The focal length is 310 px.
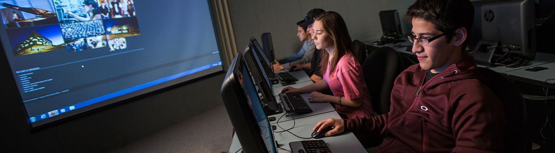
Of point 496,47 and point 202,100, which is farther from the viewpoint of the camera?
point 202,100

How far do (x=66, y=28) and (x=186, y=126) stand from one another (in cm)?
162

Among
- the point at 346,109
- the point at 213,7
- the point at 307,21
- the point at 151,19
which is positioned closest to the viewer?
the point at 346,109

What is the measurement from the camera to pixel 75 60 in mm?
3086

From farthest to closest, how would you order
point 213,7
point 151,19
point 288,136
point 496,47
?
point 213,7
point 151,19
point 496,47
point 288,136

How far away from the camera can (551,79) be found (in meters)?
1.85

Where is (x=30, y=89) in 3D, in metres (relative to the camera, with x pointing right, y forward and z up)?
(-2.25, 2.85, -0.12)

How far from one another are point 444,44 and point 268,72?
1881 millimetres

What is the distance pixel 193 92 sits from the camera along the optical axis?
4133mm

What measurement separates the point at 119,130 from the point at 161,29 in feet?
4.17

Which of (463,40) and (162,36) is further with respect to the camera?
(162,36)

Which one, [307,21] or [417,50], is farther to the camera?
[307,21]

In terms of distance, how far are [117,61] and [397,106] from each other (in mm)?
3059

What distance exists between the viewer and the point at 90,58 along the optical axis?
3184 millimetres

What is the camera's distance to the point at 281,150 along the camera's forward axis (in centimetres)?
141

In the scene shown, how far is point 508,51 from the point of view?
2.33 metres

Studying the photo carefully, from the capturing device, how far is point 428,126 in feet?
3.84

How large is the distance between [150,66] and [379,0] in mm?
3741

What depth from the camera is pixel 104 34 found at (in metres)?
3.27

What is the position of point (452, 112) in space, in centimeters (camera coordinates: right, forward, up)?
(60, 107, -12)

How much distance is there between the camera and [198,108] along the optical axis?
166 inches

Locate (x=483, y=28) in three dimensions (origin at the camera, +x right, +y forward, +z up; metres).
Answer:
(1.62, 2.46, 0.37)

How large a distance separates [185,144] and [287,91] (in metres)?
1.52
